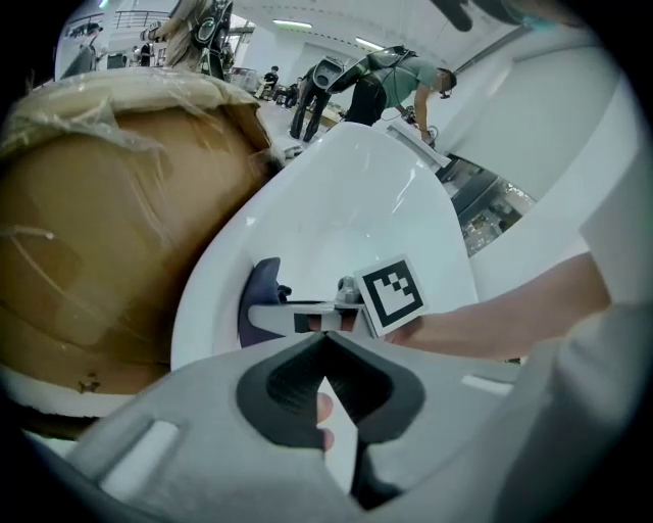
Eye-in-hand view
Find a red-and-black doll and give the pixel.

not found

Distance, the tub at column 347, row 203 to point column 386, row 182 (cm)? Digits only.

26.6

